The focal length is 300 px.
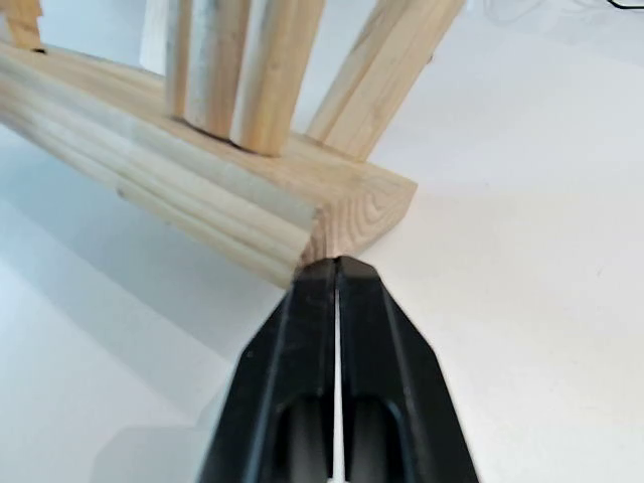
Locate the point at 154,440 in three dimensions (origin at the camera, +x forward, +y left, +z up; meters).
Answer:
(0.125, 0.070, -0.075)

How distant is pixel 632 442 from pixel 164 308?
0.218 meters

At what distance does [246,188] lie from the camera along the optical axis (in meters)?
0.084

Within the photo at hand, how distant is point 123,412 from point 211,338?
0.045 meters

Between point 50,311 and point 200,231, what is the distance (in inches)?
4.87

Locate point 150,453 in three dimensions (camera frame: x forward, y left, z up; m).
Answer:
(0.122, 0.070, -0.079)

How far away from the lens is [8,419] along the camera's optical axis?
12.8 centimetres

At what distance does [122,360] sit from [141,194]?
8.8cm

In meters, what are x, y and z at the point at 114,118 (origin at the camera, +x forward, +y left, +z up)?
(0.095, 0.066, 0.043)

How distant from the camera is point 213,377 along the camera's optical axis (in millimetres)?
138

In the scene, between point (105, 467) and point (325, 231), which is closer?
point (325, 231)

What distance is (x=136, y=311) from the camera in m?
0.156

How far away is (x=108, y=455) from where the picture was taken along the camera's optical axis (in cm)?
12.2

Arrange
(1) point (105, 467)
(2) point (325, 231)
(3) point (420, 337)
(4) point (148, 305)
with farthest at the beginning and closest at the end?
(4) point (148, 305)
(1) point (105, 467)
(2) point (325, 231)
(3) point (420, 337)

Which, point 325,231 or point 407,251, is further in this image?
point 407,251

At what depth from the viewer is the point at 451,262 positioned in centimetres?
17.3

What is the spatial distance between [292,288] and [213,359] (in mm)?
89

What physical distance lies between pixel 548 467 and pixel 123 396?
17.8 cm

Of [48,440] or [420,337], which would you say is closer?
[420,337]

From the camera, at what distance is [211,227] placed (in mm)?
92

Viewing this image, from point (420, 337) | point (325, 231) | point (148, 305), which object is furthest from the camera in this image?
point (148, 305)

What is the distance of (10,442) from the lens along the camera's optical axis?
0.402ft

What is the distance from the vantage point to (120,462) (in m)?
0.121
